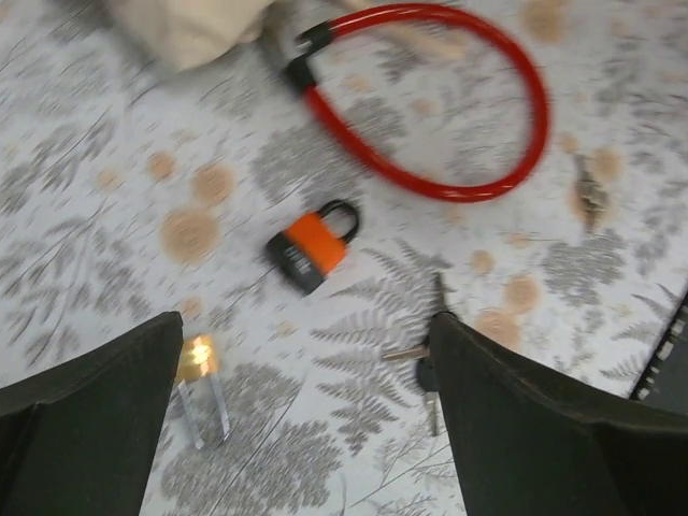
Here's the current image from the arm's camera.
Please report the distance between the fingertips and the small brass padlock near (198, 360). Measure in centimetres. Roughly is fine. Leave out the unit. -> 17
